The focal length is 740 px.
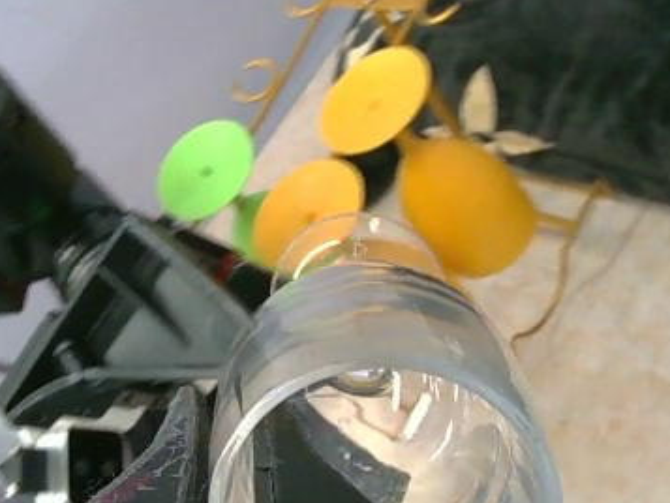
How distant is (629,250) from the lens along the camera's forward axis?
0.691 meters

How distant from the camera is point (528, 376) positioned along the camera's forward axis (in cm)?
68.0

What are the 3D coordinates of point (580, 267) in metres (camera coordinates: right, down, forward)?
(0.226, 0.016, 0.706)

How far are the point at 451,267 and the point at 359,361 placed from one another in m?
0.420

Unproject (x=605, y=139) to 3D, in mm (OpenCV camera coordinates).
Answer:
(222, -91, 638)

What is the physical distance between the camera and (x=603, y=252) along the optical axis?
27.67 inches

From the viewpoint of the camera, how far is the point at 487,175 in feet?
1.682

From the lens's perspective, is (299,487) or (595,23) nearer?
(299,487)

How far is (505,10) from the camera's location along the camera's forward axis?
65.2cm

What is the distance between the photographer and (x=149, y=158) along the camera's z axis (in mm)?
971

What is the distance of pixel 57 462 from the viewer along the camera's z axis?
348 mm

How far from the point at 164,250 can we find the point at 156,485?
186 mm

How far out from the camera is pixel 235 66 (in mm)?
1013

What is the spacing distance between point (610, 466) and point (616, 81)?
307 millimetres

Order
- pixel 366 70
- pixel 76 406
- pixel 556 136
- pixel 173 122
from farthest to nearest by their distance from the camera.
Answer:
pixel 173 122 > pixel 556 136 > pixel 366 70 > pixel 76 406

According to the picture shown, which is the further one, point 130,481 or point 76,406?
point 76,406

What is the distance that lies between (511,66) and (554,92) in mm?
44

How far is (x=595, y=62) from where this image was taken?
2.003ft

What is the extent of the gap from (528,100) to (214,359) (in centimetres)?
48.8

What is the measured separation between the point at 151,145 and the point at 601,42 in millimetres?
579

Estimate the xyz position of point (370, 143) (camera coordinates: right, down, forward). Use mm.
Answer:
(20, -62, 438)

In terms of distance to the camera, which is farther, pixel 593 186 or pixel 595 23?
pixel 593 186

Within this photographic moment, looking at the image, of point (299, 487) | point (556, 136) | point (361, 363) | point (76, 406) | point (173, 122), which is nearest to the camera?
point (299, 487)
